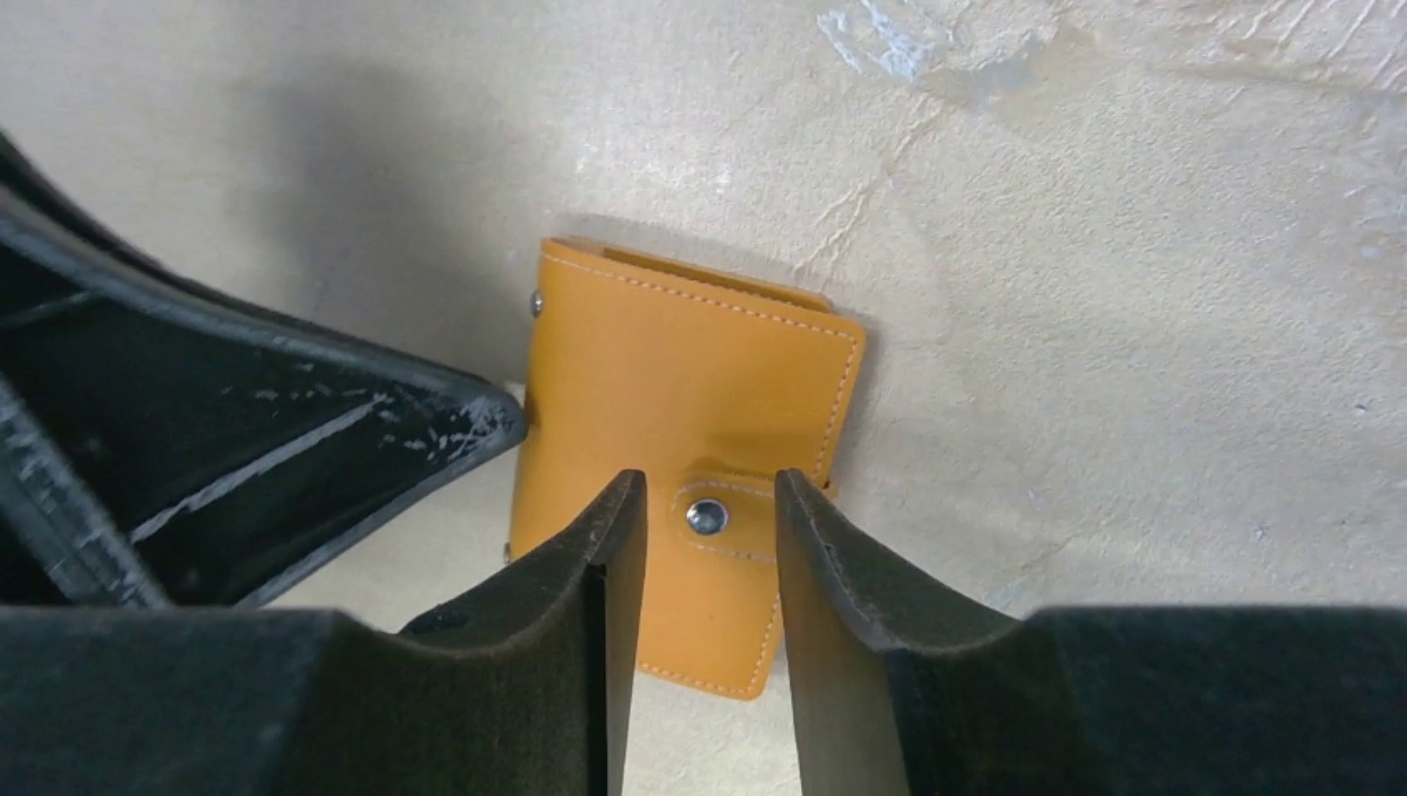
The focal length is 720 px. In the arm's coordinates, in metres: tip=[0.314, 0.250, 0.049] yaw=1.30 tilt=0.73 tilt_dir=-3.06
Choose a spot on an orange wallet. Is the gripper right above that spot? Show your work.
Orange wallet: at (696, 364)
Where the gripper would land: (736, 455)
Error right in the picture: about -0.009 m
Error up in the picture: about 0.021 m
Picture right, in the arm's axes = (cos(yaw), sin(yaw)) = (cos(1.30), sin(1.30)) = (0.267, 0.964)
Picture up, in the arm's axes = (-sin(yaw), cos(yaw)) = (-0.964, 0.267)
Move = error right * picture right + error up * picture up = -0.009 * (0.267, 0.964) + 0.021 * (-0.964, 0.267) = (-0.023, -0.003) m
New position = tip + move = (0.314, 0.250) + (-0.023, -0.003) = (0.291, 0.247) m
Distance to move = sqrt((-0.023)^2 + (-0.003)^2) = 0.023 m
Lined up (within 0.02 m)? 0.023 >= 0.02, so no
